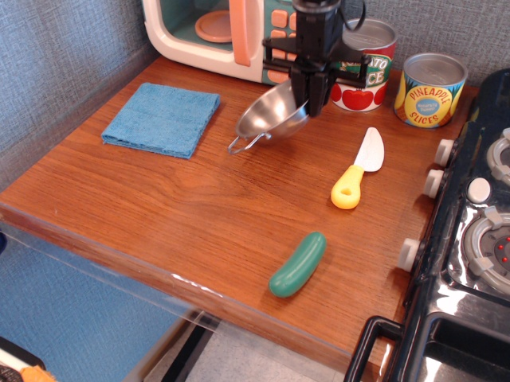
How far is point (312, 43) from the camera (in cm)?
42.3
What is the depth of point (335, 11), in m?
0.399
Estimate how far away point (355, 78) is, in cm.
43.4
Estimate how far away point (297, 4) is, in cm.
40.3
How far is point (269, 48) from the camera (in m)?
0.458
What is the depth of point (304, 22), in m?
0.413
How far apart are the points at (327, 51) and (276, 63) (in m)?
0.055
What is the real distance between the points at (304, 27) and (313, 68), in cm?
4.4
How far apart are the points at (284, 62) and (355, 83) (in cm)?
7.0
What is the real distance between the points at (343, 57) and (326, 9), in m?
0.048
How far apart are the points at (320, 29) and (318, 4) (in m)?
0.022
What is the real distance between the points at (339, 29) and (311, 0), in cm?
5.4
